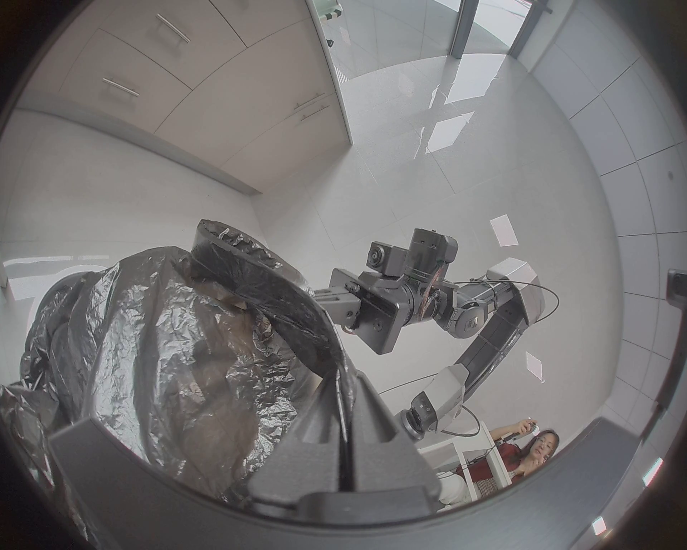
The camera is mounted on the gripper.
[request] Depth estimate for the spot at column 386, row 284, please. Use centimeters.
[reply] 17.8 centimeters.
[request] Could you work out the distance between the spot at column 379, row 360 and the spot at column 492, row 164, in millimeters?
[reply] Around 1446 millimeters, point to point.
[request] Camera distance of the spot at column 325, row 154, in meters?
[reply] Roughly 1.042 meters.
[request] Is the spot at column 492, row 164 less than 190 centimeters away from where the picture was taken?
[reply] Yep.
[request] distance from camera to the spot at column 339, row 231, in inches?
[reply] Around 42.5 inches.
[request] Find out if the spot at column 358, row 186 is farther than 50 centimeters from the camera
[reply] Yep.
